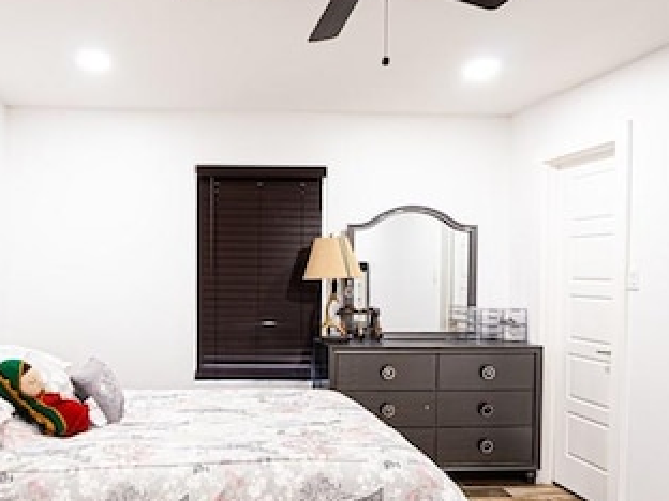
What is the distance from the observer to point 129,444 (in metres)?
2.25

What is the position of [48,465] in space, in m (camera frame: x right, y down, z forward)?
(-0.93, 0.70, 2.00)

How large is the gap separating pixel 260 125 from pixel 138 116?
839 millimetres

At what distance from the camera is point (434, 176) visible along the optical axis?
489 cm

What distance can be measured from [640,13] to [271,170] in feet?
7.69

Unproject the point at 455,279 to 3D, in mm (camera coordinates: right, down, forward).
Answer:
(834, 218, 4901)

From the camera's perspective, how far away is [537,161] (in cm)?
465

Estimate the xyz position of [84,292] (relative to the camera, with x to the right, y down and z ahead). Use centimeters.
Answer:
(-170, 28, 428)

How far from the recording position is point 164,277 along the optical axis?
4.42 meters

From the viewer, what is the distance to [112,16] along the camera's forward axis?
2.78 m

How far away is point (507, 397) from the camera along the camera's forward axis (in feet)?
14.6

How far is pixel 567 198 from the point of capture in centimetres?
453

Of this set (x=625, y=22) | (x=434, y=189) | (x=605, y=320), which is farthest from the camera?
(x=434, y=189)

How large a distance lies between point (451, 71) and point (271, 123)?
1.34 meters

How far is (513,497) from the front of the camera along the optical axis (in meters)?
4.18

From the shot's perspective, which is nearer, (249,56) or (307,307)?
(249,56)

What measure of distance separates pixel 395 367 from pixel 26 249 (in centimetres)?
255

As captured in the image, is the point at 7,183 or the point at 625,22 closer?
the point at 625,22

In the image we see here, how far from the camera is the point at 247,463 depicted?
7.05ft

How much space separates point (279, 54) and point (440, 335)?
7.83 feet

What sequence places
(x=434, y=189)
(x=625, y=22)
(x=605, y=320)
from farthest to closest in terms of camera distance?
(x=434, y=189), (x=605, y=320), (x=625, y=22)

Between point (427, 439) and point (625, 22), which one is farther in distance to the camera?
point (427, 439)

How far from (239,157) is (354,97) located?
2.90 feet
